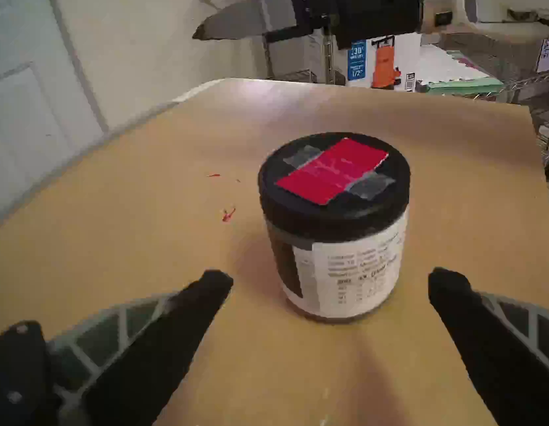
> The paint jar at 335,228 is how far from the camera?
Its depth is about 12.4 centimetres.
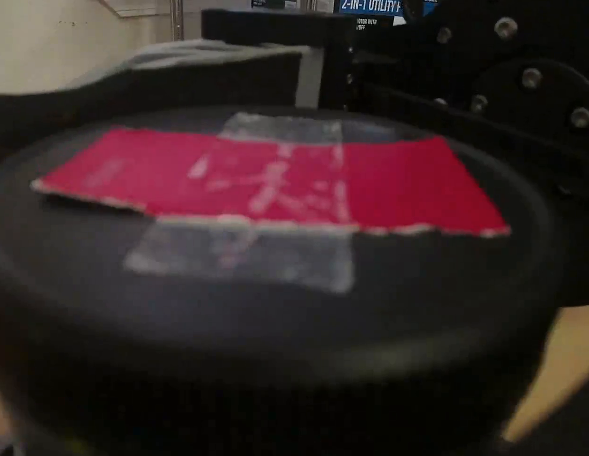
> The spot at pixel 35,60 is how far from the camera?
Its depth is about 82.4 centimetres.
